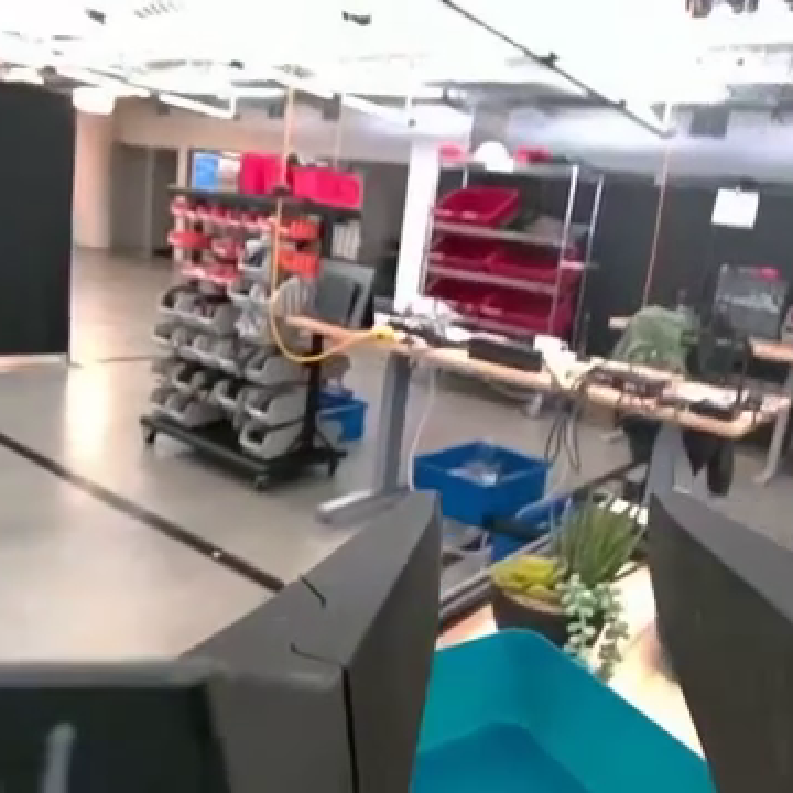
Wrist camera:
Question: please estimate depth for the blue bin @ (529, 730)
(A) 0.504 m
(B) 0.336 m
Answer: (A)

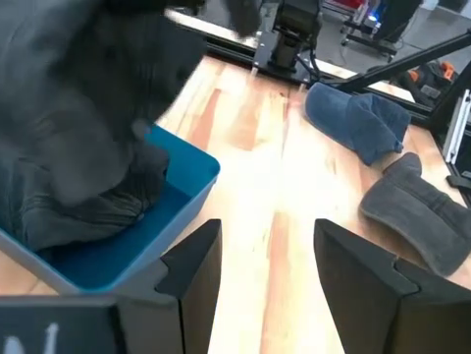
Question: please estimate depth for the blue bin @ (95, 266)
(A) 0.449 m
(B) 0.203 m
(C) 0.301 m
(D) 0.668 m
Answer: (C)

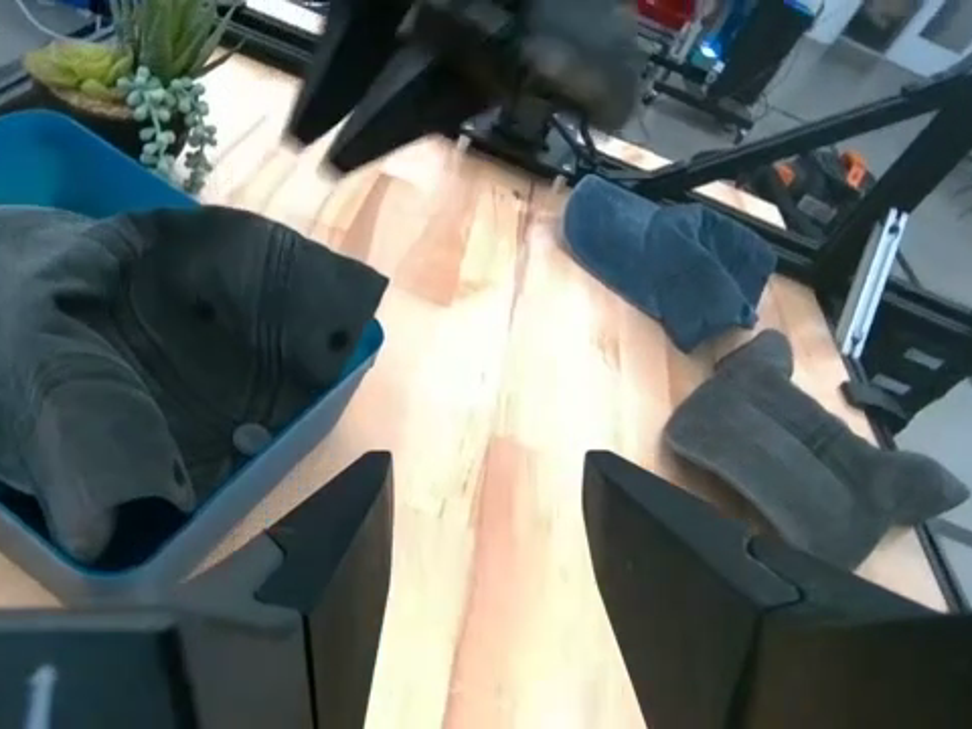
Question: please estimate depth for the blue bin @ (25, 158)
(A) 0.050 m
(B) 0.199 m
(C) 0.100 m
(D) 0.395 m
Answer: (D)

